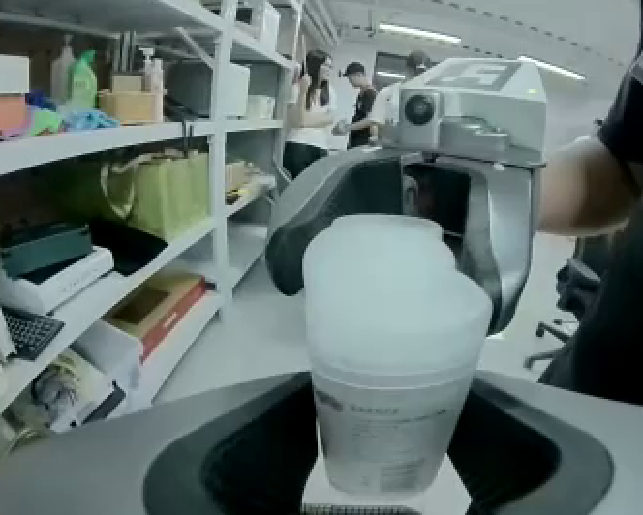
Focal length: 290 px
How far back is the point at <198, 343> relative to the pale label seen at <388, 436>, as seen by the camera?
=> 1.41 m
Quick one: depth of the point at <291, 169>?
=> 2.15 m
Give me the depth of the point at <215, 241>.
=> 1.41 m
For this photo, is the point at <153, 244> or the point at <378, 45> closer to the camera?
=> The point at <153, 244>
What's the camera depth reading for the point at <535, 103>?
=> 0.11 m
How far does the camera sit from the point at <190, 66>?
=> 1.17 m
